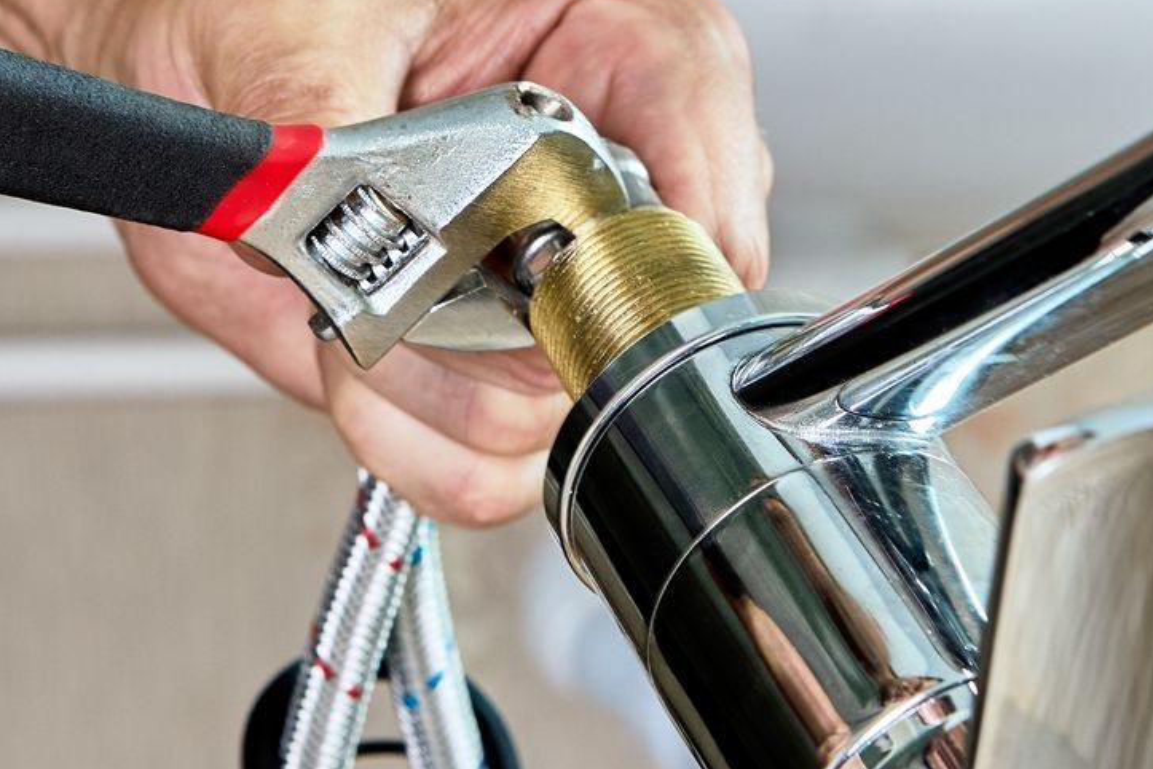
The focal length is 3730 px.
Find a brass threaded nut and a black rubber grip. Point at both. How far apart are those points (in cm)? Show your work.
Brass threaded nut: at (624, 286), depth: about 58.3 cm
Black rubber grip: at (21, 125), depth: about 55.9 cm
Offset across the image: about 9.3 cm
Depth offset = 58.3 - 55.9 = 2.4 cm
Total distance = sqrt(offset across the image^2 + depth offset^2) = sqrt(9.3^2 + 2.4^2) = 9.6 cm
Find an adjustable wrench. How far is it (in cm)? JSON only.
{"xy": [241, 173], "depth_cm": 59.4}
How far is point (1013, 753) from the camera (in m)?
0.447
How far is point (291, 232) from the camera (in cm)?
61.4
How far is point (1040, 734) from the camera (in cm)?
44.7
